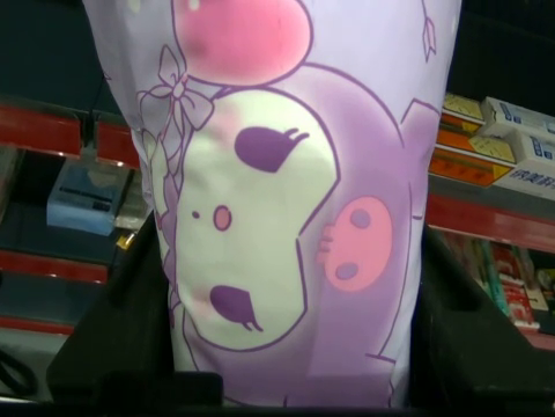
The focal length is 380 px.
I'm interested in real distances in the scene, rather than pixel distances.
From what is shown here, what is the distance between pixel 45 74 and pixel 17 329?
0.92 m

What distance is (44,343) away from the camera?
0.99m

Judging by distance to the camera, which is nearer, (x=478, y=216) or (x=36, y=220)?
(x=478, y=216)

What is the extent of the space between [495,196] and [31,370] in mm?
1136

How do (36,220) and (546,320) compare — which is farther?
(546,320)

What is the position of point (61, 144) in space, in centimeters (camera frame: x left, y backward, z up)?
(19.9, -33.3, 5.9)

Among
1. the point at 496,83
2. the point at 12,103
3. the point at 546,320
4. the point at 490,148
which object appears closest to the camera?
the point at 12,103

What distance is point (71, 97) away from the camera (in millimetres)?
328

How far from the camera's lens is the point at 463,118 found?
0.41 m

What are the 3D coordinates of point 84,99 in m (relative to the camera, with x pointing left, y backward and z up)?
(0.176, -0.332, 0.100)

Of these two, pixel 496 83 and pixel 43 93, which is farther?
pixel 496 83

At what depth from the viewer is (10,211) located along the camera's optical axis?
657 mm

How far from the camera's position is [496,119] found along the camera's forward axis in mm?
405

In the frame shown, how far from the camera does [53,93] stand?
324mm

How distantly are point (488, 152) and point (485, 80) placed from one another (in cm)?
22.3

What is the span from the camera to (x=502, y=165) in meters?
0.40

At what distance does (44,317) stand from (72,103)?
2.809 ft

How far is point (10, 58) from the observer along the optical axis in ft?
1.07

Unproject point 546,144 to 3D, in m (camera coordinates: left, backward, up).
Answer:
(-0.279, -0.414, 0.067)

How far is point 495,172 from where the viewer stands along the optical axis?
40.9 centimetres

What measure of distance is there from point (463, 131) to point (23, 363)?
115.1 centimetres

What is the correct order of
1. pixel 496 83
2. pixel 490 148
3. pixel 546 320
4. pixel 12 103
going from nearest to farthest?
pixel 12 103
pixel 490 148
pixel 496 83
pixel 546 320

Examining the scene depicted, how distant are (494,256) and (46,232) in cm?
97.4
